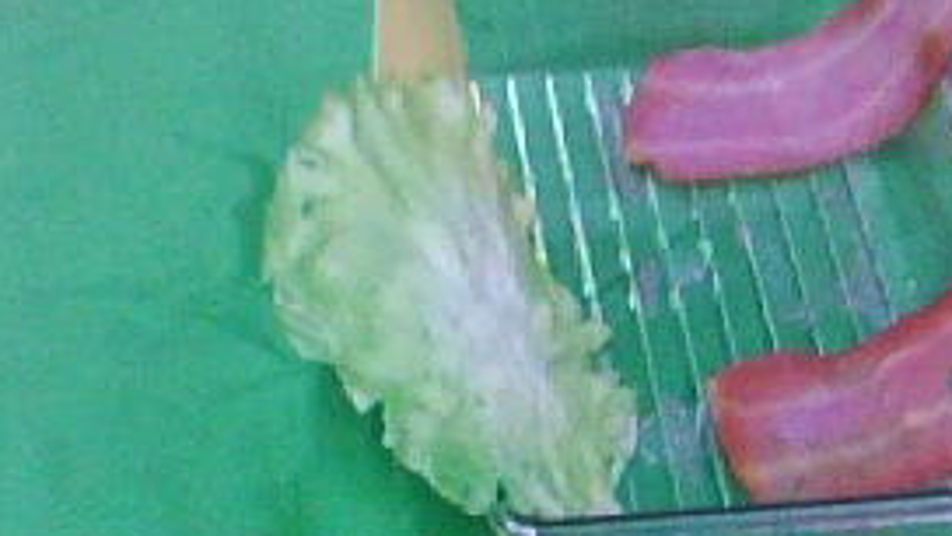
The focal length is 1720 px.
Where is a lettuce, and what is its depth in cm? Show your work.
Location: (407, 282)
Endpoints: (322, 104), (548, 516)
Size in pixels = sqrt((548 - 322)**2 + (516 - 104)**2) = 470 px
True size ~ 10.3 cm
Distance = focal length * true size / size in pixels = 1720 * 10.3 / 470 = 37.7 cm
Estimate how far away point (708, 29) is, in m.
0.50
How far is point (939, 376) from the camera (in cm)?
42.0
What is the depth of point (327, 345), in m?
0.36
